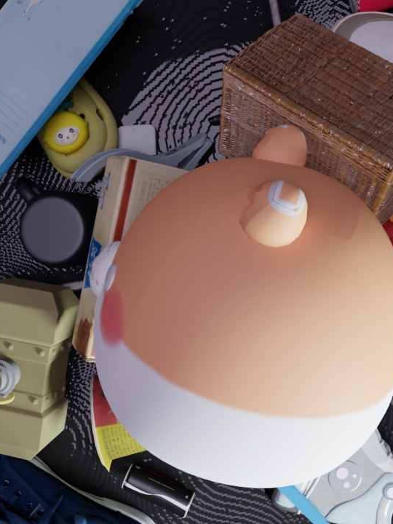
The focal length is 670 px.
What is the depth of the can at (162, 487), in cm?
77.6
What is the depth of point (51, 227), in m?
0.705
